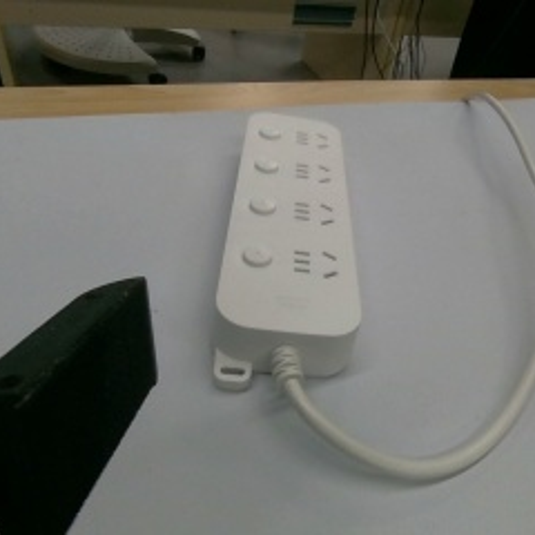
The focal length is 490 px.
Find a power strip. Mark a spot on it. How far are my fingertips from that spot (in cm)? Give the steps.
Where the fingertips would meet: at (358, 299), depth: about 11.4 cm
Power strip: at (290, 239), depth: about 25.4 cm
Forward = object depth - fingertip depth = 25.4 - 11.4 = 14.0 cm
Right of the fingertips: about -2.3 cm
Down from the fingertips: about -2.2 cm
Distance = sqrt(forward^2 + right^2 + down^2) = sqrt(14.0^2 + (-2.3)^2 + (-2.2)^2) = 14.4 cm
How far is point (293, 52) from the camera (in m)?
2.274
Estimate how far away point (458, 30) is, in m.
1.731
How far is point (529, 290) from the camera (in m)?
0.311
